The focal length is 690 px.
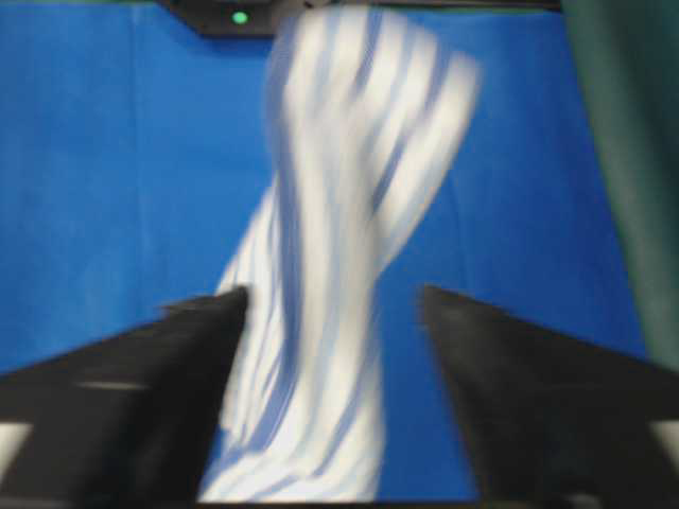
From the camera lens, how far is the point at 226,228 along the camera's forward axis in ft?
1.518

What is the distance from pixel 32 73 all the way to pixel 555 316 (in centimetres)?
39.9

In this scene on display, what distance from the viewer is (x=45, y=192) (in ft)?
1.495

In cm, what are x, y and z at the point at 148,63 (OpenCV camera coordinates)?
(-13.1, -14.1, 48.3)

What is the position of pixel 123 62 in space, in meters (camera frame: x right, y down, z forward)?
(-0.148, -0.141, 0.482)

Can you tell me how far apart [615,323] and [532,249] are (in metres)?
0.079

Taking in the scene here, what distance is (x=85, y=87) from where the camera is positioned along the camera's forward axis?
47.5cm

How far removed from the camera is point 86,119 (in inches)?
18.50

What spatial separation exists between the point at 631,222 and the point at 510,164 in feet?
0.305

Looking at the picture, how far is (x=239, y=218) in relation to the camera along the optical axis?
1.526ft

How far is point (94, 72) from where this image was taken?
47.8 centimetres

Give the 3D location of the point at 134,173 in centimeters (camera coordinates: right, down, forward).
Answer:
(-13.5, -6.1, 46.4)

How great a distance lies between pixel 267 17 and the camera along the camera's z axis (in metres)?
0.490

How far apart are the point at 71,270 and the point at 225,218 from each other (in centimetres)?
10.5

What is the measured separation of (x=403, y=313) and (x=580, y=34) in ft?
0.817

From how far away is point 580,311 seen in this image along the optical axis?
486mm

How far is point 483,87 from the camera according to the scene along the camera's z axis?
1.686 ft
